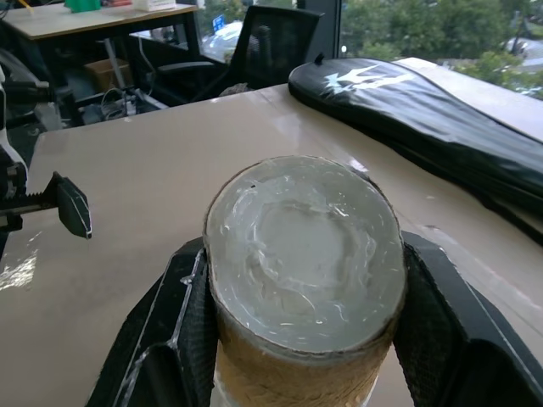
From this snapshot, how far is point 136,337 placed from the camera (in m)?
0.060

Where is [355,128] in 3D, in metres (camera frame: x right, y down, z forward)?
(0.129, -0.109, 0.482)

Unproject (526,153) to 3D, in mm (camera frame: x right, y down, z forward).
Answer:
(271, -52, 344)

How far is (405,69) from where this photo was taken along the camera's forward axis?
23.24 inches

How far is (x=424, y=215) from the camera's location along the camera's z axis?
334 millimetres

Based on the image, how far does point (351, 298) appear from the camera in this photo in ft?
0.242

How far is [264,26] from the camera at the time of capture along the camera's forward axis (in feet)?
3.229

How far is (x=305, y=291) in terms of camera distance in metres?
0.075

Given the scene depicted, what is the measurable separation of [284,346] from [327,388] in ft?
0.059

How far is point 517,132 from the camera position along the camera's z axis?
40.7cm

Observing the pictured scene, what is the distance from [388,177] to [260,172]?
32.5 cm

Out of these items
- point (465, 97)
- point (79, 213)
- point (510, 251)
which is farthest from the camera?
point (465, 97)

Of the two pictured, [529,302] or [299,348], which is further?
[529,302]

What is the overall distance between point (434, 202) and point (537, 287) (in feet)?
0.379

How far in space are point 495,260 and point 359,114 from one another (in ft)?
0.849

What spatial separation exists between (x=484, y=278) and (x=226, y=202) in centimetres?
27.4

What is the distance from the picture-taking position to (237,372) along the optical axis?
0.082m

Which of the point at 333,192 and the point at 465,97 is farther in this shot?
the point at 465,97

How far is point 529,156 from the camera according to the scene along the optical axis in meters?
0.339

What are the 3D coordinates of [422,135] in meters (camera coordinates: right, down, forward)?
(0.185, -0.082, 0.394)

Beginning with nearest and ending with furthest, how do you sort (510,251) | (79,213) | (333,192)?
(333,192), (79,213), (510,251)

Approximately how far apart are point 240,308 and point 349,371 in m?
0.027

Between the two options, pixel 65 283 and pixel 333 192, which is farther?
pixel 65 283
